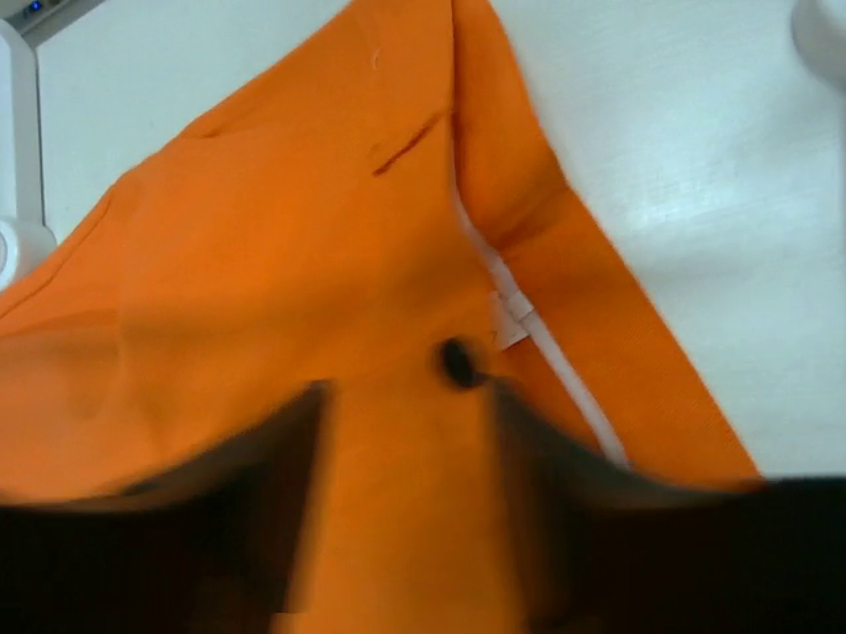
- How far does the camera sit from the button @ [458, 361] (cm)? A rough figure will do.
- 24 centimetres
